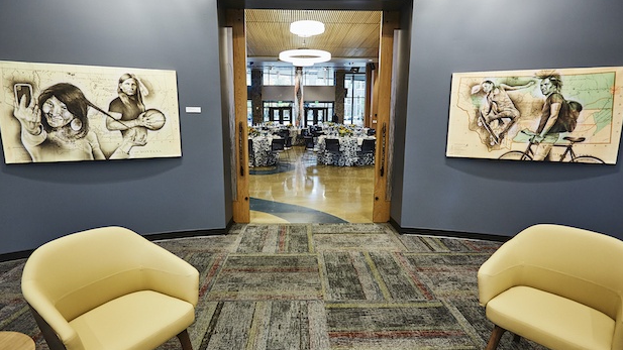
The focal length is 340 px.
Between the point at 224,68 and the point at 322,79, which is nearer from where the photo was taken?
the point at 224,68

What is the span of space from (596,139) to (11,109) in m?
5.61

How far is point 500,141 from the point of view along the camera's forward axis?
3.68 m

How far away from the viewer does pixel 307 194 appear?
6.22m

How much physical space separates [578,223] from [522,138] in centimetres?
108

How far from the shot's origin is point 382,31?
4254 mm

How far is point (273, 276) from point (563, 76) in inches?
136

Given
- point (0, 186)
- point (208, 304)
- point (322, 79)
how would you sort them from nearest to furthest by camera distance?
point (208, 304) < point (0, 186) < point (322, 79)

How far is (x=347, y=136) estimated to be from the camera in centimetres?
929

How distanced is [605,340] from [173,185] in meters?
3.76

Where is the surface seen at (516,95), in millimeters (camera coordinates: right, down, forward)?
(2137, -832, 3567)

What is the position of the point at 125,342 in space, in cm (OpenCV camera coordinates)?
(-78, 71, 139)

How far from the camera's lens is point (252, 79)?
17285 millimetres

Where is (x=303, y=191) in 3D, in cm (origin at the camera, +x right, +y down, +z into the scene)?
(-16, 31, 645)

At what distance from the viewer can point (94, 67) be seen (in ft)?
10.7

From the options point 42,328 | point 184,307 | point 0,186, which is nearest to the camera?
point 42,328

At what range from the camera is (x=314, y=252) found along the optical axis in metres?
3.57

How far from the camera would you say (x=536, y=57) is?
350 centimetres

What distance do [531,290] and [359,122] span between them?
1730 centimetres

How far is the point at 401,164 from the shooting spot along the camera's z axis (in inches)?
163

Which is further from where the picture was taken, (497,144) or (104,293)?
(497,144)

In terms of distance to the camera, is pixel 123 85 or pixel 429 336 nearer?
pixel 429 336

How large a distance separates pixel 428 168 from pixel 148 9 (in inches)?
138
